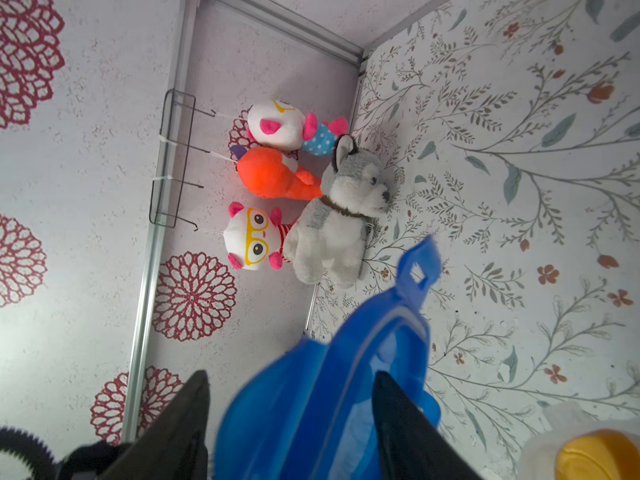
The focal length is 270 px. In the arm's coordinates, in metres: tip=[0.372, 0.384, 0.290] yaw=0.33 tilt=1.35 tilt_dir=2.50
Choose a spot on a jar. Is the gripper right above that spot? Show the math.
Jar: at (594, 449)
Where the gripper would land: (413, 388)
Error right in the picture ≈ 0.009 m
Error up in the picture ≈ -0.023 m
Picture right, in the arm's axes = (cos(yaw), sin(yaw)) = (cos(0.33), sin(0.33)) = (0.946, 0.324)
Picture up, in the arm's axes = (-sin(yaw), cos(yaw)) = (-0.324, 0.946)
Move = error right × picture right + error up × picture up = 0.009 × (0.946, 0.324) + (-0.023) × (-0.324, 0.946) = (0.016, -0.019) m
Target = tip + move = (0.372, 0.384) + (0.016, -0.019) = (0.388, 0.365) m
Distance to move = √(0.016² + (-0.019)²) = 0.025 m
Lined up (within 0.02 m)? 0.025 ≥ 0.02, so no
